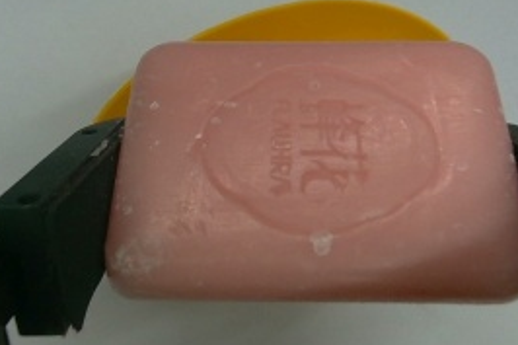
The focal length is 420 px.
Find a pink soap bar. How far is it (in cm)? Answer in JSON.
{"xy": [318, 176], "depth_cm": 7.4}
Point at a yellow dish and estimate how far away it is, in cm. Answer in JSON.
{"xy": [308, 20], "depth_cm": 13.8}
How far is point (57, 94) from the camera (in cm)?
17.5
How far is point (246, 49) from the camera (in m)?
0.087
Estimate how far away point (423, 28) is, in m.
0.138
